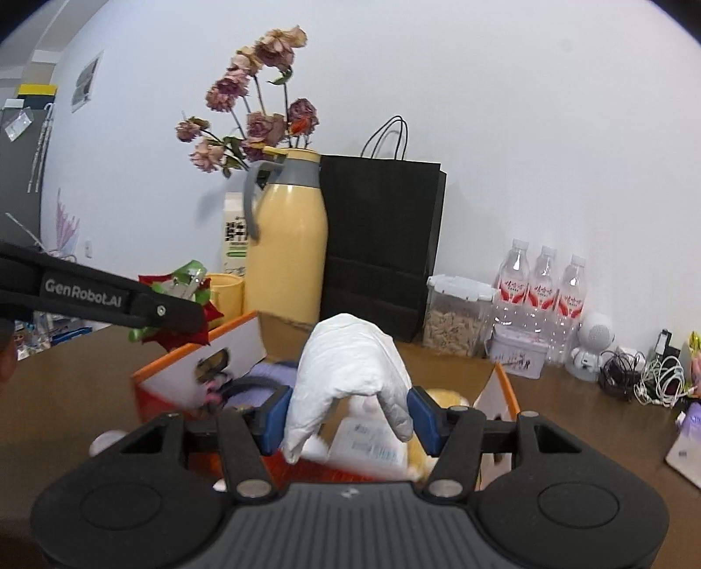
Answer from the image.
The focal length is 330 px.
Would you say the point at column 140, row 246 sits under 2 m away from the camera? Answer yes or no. yes
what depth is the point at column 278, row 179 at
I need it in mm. 485 mm
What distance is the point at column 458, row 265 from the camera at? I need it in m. 0.638 m
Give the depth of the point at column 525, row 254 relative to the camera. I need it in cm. 55.7 cm
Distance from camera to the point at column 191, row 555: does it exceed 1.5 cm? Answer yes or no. yes
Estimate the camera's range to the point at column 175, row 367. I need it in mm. 280 mm
